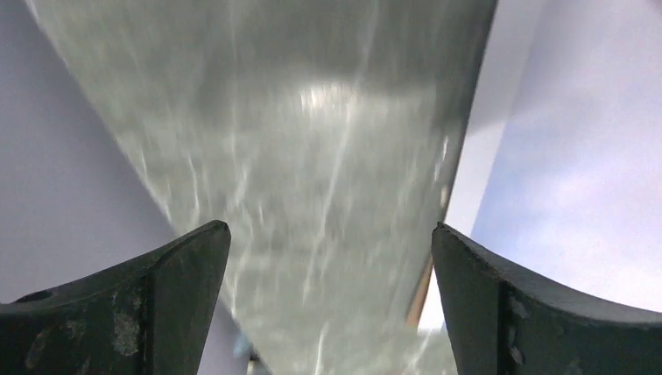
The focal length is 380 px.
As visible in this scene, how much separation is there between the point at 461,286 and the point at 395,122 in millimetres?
85

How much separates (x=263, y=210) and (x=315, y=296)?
8.3 cm

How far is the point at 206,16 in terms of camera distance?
5.75 inches

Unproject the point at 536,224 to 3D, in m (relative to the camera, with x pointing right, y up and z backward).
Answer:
(0.113, -0.020, -0.202)

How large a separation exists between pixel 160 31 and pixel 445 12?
4.39 inches

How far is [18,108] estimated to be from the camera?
165mm

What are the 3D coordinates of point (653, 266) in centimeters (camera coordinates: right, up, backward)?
(20.0, -4.9, -22.5)

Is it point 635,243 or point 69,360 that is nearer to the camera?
point 69,360

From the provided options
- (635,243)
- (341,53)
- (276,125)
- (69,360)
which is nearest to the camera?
(69,360)

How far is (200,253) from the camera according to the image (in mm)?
121

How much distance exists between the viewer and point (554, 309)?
65 millimetres

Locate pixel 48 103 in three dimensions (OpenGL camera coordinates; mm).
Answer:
(-127, 38, -172)

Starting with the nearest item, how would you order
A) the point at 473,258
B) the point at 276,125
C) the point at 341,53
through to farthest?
the point at 473,258 < the point at 341,53 < the point at 276,125

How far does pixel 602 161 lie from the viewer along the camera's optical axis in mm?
173

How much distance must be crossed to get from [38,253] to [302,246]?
12.5 centimetres

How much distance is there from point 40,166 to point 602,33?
0.238 metres

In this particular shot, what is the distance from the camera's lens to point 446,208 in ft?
0.656

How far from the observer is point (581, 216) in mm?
197

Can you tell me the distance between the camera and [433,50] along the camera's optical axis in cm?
15.0

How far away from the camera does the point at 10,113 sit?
161mm

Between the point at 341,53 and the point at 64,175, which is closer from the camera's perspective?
the point at 341,53

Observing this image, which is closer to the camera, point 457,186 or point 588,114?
point 588,114

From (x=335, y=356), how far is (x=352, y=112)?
0.223 metres
